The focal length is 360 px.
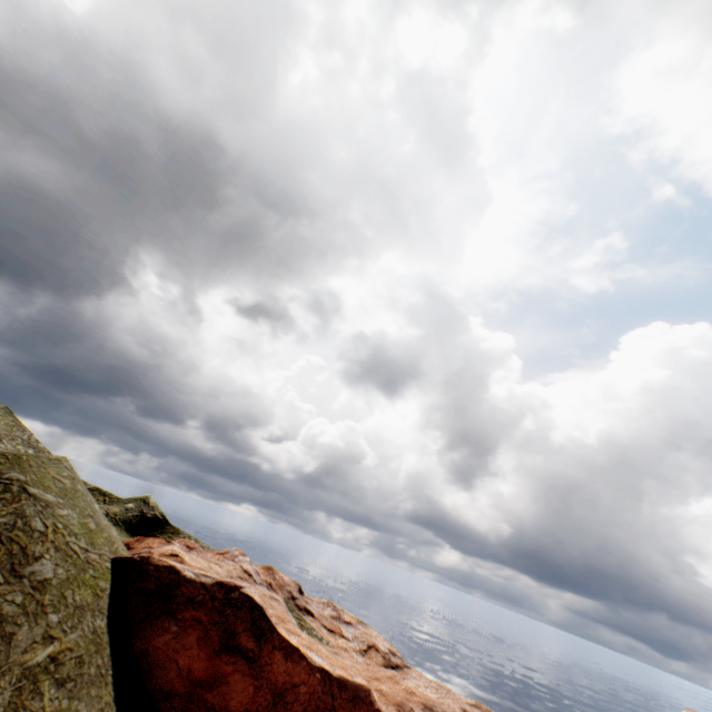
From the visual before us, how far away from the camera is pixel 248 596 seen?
25.7 metres

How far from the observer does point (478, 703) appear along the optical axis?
37.7 meters

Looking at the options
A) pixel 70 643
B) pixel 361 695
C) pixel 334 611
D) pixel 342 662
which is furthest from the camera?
pixel 334 611

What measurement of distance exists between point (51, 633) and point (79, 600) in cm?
253

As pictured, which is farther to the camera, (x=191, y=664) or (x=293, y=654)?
(x=293, y=654)

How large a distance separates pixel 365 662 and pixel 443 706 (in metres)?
9.73

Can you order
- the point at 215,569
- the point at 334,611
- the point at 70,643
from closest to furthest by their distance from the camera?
the point at 70,643
the point at 215,569
the point at 334,611

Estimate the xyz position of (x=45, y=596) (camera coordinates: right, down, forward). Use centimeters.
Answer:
(-1695, 1313, 1941)

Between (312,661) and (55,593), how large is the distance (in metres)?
16.6

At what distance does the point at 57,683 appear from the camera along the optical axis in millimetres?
17344

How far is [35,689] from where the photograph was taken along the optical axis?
16.5m

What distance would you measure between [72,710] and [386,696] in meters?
22.7

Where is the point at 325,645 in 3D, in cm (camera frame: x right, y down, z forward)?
(-315, 2984, 3666)

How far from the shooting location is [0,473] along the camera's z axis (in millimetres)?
23078

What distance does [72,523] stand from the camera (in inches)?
957

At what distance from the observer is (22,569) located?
19.6 meters

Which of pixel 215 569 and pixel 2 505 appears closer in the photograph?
pixel 2 505

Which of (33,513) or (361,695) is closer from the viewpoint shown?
(33,513)

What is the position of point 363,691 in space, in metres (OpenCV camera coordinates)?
(0.53, 24.79, 26.31)

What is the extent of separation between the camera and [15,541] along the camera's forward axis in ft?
66.5

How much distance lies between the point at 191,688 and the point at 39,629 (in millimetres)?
9663

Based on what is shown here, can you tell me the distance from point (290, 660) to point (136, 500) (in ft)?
105

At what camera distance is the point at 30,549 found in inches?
810
